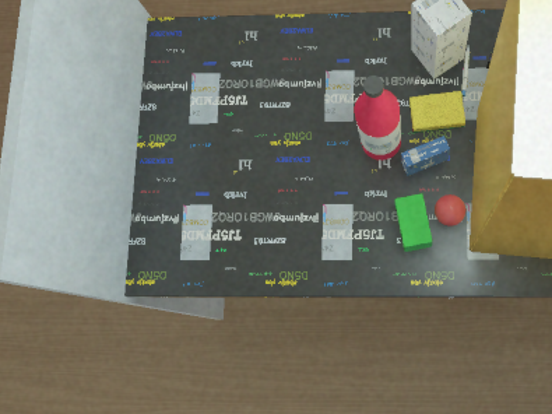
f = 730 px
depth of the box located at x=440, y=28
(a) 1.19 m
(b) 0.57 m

a

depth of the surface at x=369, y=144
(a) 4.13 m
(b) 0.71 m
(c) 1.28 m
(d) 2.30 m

c

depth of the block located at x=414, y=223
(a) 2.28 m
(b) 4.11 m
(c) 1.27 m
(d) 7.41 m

c

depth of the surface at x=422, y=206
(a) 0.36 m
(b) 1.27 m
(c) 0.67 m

b

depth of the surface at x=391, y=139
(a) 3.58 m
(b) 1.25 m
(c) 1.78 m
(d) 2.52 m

b

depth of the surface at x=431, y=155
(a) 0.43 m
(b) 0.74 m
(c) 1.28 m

c

